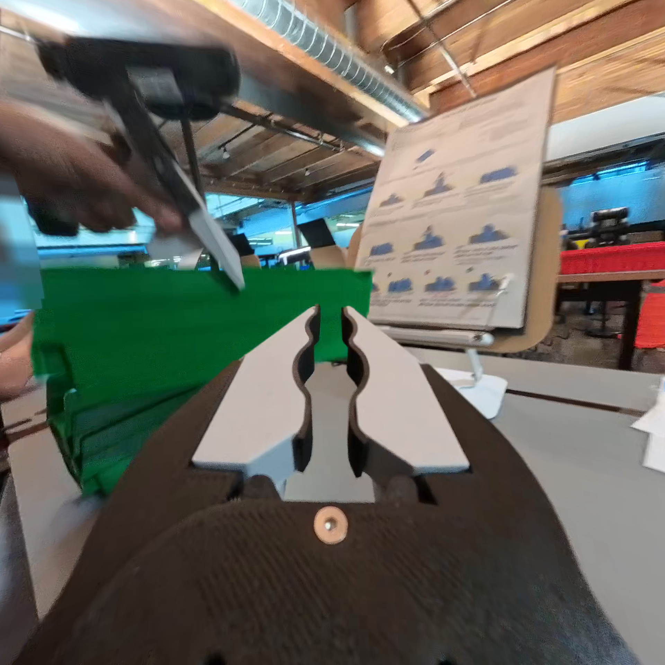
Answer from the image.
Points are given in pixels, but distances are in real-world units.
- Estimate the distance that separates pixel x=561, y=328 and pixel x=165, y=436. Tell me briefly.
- I get 3747 mm.
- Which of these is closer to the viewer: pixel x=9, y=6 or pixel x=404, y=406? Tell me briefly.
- That would be pixel x=404, y=406.
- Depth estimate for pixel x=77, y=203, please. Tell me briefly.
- I'd estimate 209 mm.
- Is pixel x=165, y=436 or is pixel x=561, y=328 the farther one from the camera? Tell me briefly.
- Pixel x=561, y=328 is deeper.
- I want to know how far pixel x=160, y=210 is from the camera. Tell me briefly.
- Around 214 mm.
